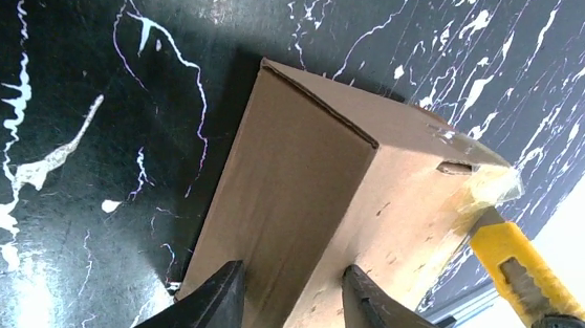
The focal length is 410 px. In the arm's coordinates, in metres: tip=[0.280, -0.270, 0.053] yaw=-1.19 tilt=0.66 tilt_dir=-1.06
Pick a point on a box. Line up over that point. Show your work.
Box: at (341, 176)
Spot straight below the gripper: (291, 267)
Gap right in the image ≈ 0.010 m
Gap up in the image ≈ 0.046 m
Image right, in the arm's axes = (cos(yaw), sin(yaw)) = (cos(-1.19), sin(-1.19)) = (0.372, -0.928)
Image up, in the arm's axes = (-sin(yaw), cos(yaw)) = (0.928, 0.372)
Move = gap right · image right + gap up · image up = 0.010 · (0.372, -0.928) + 0.046 · (0.928, 0.372) = (0.046, 0.008) m
New position = tip + move = (0.280, -0.270) + (0.046, 0.008) = (0.326, -0.262) m
Distance to move = √(0.046² + 0.008²) = 0.047 m
Lined up before moving (within 0.02 m)? 0.047 ≥ 0.02, so no
